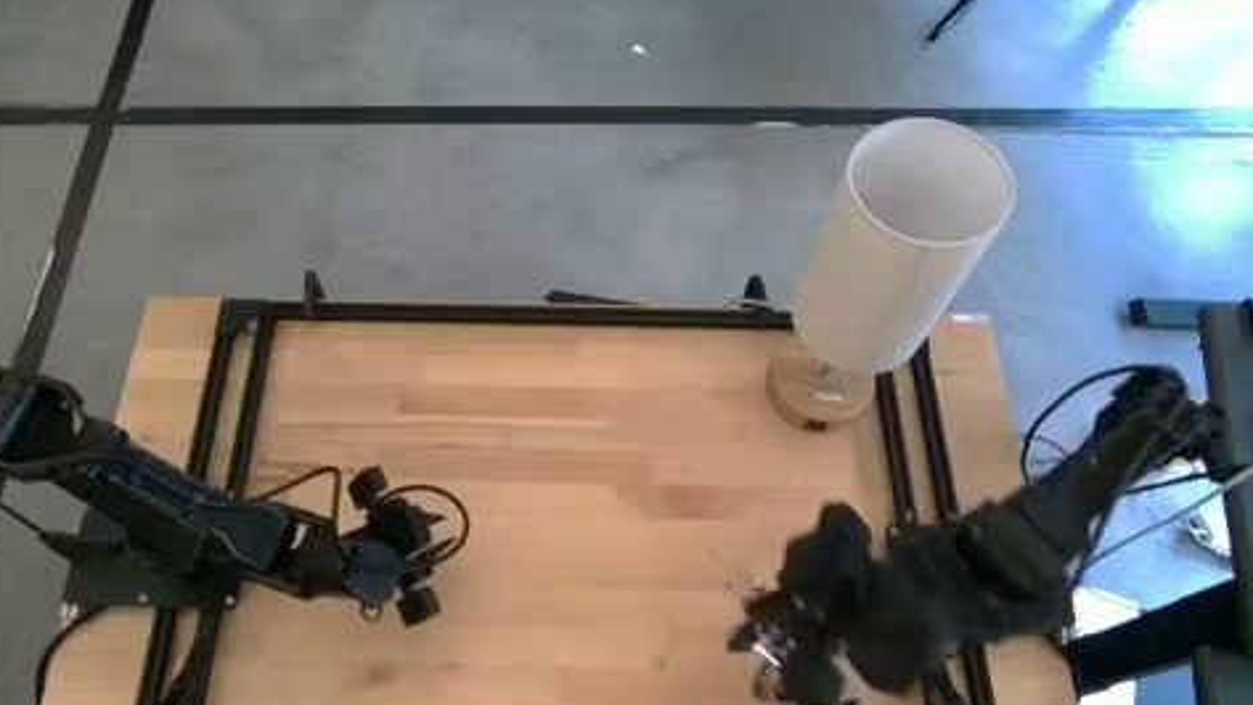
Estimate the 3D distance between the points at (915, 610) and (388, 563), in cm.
48.1
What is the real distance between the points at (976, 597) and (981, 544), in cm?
3.9
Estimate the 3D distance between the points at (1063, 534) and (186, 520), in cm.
71.7
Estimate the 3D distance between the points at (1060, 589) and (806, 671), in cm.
19.3
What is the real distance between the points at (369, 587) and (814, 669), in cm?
41.3
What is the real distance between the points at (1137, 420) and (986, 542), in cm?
16.8
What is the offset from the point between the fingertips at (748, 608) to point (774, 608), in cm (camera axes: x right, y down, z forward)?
1.5, -0.7, -3.8
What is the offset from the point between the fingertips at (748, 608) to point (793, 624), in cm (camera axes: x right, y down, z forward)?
2.2, 0.0, -7.3
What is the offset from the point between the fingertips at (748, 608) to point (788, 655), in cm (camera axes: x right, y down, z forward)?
0.9, 2.0, -10.4
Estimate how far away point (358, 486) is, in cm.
95.8
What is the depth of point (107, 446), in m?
0.709
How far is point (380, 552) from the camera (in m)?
0.827
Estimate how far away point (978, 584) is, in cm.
64.2
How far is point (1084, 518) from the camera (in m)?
0.608
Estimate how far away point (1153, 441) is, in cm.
63.5
